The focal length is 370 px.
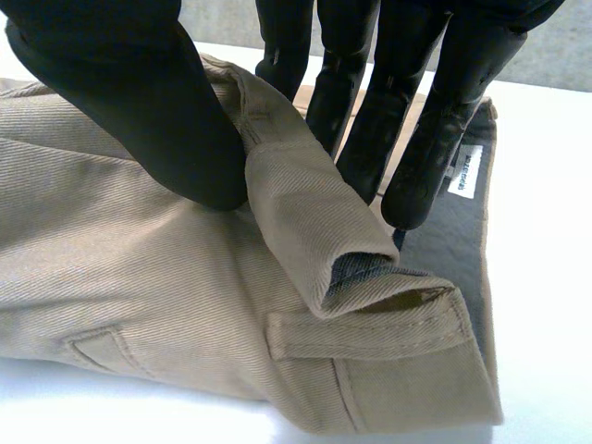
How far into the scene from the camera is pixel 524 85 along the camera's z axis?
1.959ft

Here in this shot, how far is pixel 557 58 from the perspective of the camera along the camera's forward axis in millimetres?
577

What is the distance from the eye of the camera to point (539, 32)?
0.573 meters

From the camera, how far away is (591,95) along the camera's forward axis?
54.9 centimetres

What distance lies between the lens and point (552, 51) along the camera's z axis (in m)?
0.575

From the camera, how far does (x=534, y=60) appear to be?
592 millimetres
